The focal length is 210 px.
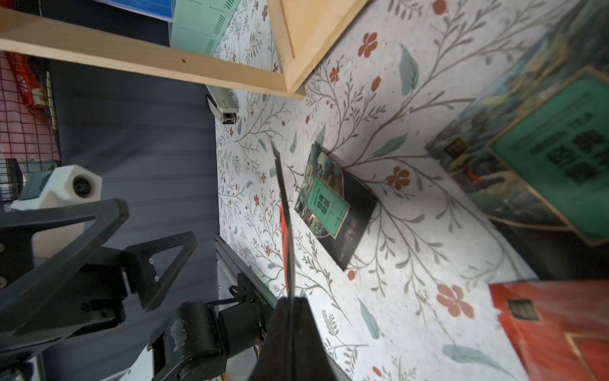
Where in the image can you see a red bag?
(284, 224)

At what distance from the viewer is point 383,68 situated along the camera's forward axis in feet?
0.497

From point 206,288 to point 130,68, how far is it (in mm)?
589

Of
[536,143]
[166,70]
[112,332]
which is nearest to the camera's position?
[536,143]

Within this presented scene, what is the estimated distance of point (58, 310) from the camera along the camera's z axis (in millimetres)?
146

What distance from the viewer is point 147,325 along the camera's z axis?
544 mm

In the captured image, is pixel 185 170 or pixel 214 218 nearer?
pixel 185 170

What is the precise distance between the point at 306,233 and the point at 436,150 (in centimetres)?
15.2

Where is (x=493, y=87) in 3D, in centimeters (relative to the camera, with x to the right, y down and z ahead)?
(9.5, -4.4, 10.2)

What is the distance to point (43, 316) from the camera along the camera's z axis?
0.446 ft

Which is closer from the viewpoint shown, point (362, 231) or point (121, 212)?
point (121, 212)

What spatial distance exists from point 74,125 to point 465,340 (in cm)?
65.8

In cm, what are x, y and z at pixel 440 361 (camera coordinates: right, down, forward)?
(9.0, 10.1, 13.2)

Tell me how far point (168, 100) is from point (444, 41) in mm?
565

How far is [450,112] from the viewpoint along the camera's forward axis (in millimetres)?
120

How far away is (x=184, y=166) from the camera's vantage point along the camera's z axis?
1.787 ft

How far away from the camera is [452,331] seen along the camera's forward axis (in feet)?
0.413

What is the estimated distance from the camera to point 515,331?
0.101 meters
